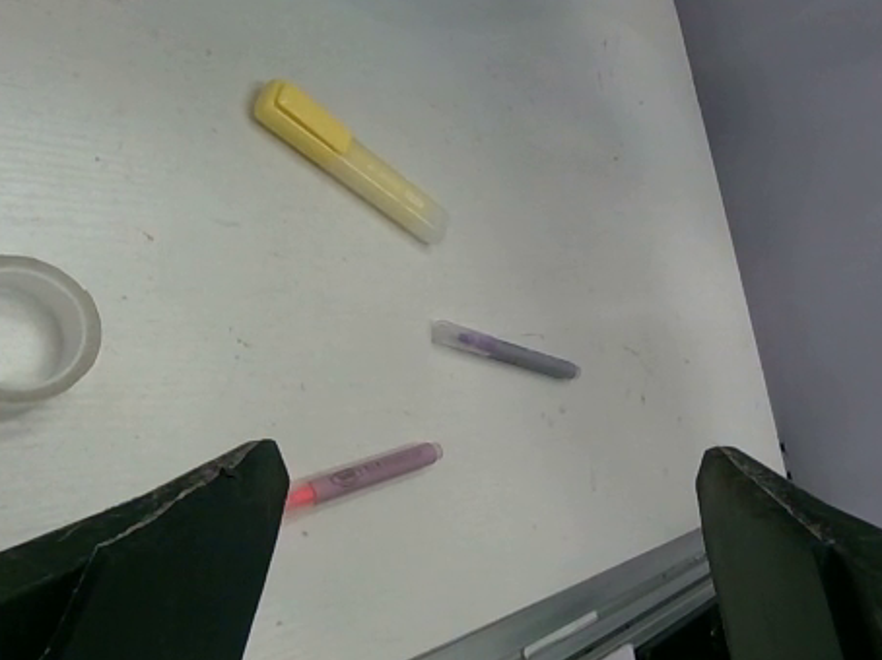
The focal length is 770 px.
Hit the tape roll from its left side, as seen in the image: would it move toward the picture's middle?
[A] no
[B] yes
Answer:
[B] yes
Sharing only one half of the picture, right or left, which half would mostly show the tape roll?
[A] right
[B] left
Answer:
[B] left
